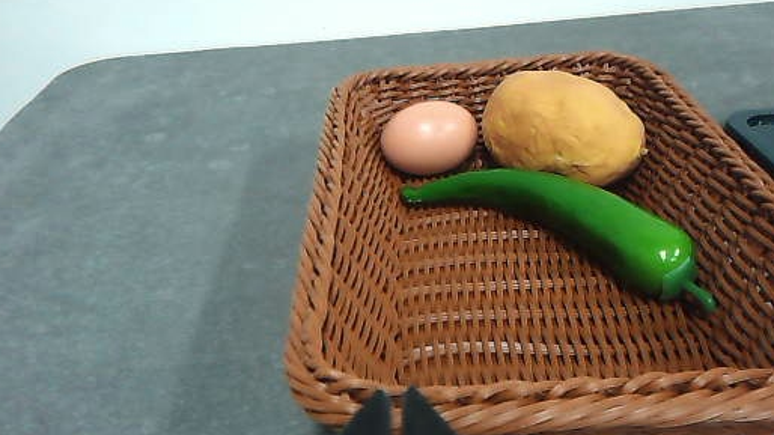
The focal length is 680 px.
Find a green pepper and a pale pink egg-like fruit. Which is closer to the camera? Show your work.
Green pepper: pixel (648, 252), depth ≈ 29.2 cm
Pale pink egg-like fruit: pixel (431, 137), depth ≈ 39.7 cm
Depths: 29.2 < 39.7
Closer: green pepper
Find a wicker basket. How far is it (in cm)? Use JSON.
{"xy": [551, 365], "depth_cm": 27.9}
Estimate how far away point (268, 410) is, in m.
0.28
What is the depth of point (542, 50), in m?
0.63
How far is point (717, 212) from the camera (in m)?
0.30
